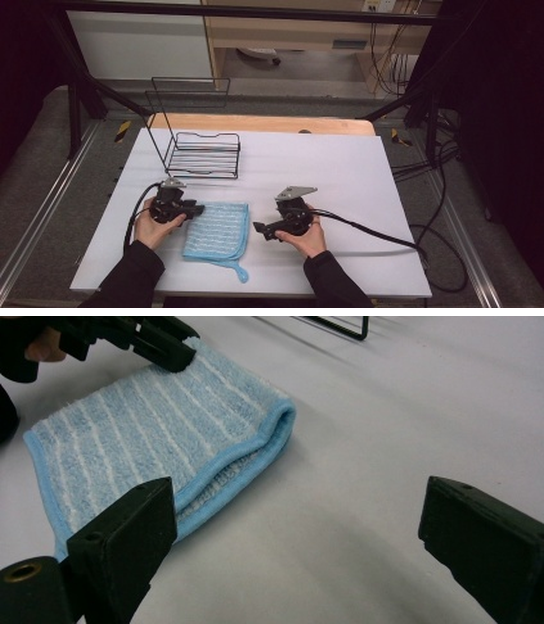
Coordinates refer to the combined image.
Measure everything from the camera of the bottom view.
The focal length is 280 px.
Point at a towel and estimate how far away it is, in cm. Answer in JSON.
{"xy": [160, 431], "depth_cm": 18.2}
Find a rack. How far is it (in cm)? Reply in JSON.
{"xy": [340, 329], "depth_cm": 22.9}
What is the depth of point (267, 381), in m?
0.214
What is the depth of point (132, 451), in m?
0.177
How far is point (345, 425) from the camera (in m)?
0.176
